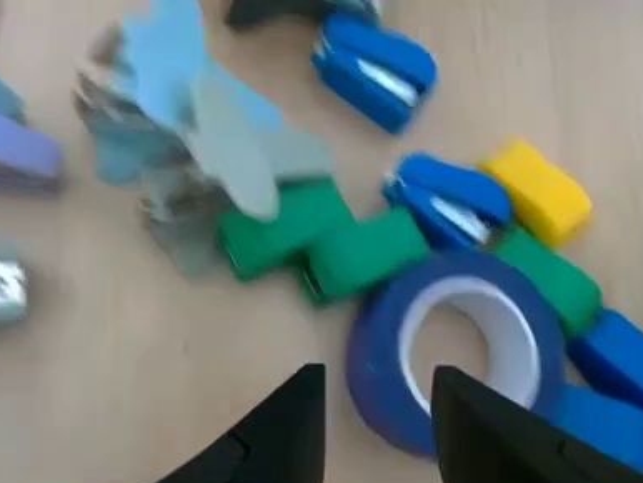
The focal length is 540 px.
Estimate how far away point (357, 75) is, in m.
0.170
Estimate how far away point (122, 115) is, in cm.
14.9
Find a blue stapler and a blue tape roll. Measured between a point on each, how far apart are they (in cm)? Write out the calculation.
Blue stapler: at (375, 67), depth ≈ 17.1 cm
Blue tape roll: at (463, 280), depth ≈ 15.5 cm
Offset in the image plane ≈ 7.2 cm
Depth offset = 17.1 − 15.5 = 1.6 cm
Straight-line distance = √(offset in the image plane² + depth offset²) = √(7.2² + 1.6²) = 7.4 cm
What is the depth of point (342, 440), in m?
0.161
